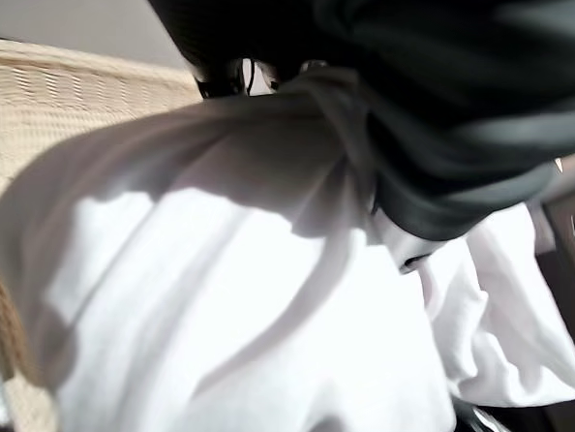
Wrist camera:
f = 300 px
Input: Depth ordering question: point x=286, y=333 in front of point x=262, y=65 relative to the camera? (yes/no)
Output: Yes.
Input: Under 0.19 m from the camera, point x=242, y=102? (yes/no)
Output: Yes.
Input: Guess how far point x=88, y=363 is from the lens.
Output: 0.080 m.
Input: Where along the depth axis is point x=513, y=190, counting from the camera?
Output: 0.079 m.
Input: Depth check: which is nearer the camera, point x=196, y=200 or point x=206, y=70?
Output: Point x=196, y=200.
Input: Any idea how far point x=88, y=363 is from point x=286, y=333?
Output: 0.053 m.
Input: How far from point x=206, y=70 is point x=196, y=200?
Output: 0.053 m.
